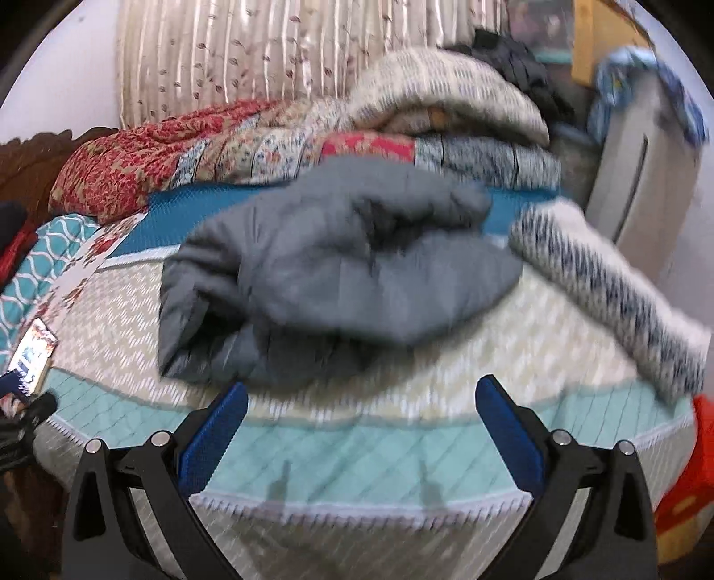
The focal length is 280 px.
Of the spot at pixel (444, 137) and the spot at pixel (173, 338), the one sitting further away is the spot at pixel (444, 137).
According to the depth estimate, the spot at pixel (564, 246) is 288 mm from the camera.
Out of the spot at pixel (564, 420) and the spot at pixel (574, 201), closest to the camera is the spot at pixel (564, 420).
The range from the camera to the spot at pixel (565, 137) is 556 mm.
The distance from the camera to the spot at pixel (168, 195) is 600 mm.
